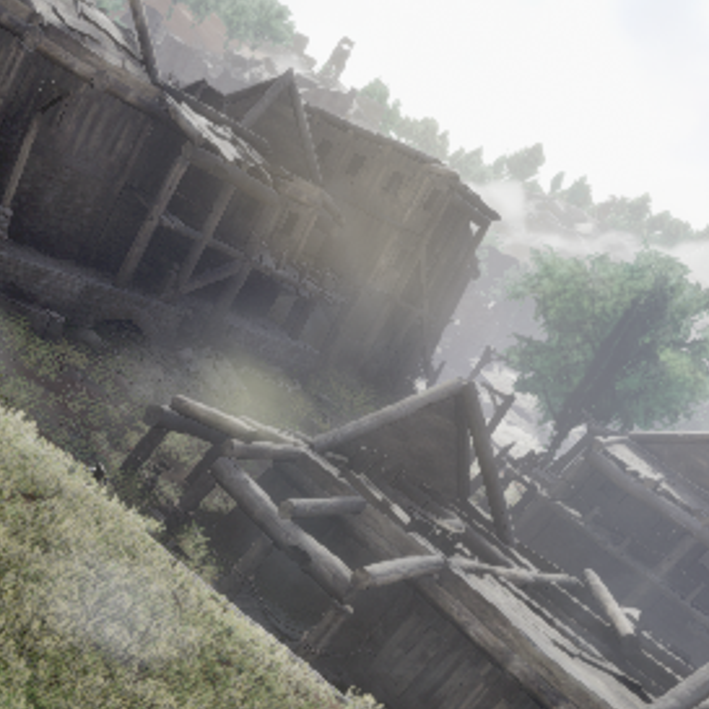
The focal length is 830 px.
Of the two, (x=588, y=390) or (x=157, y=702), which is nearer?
(x=157, y=702)

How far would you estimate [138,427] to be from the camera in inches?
885

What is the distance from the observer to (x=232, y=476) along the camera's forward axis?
58.0 ft

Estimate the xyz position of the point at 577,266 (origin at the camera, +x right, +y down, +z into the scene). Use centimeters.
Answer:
(1041, -393, 4512)

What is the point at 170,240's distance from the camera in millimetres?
30045

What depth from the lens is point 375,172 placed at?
3934cm

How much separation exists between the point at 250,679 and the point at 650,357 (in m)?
36.2

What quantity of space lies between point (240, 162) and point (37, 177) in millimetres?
6534

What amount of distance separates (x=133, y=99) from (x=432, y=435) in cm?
1369

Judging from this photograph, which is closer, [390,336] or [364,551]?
[364,551]

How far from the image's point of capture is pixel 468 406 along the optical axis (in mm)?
23444

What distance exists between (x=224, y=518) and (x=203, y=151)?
12.2 metres

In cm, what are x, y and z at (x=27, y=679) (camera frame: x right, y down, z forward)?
(-283, 281, 652)

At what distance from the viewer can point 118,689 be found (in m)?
7.22

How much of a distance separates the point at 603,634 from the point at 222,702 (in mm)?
15841

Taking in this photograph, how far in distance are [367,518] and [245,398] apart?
12063mm

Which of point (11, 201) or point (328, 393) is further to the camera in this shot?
point (328, 393)

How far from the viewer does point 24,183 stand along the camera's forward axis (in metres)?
24.8

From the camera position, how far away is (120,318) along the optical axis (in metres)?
26.4

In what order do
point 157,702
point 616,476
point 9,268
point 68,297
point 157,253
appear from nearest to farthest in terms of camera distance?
point 157,702 < point 9,268 < point 68,297 < point 157,253 < point 616,476

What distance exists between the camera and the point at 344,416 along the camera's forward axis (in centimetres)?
3540

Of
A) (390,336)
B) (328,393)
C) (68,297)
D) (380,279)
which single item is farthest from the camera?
(390,336)

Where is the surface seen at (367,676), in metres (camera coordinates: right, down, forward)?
(0.24, 6.78, 17.02)
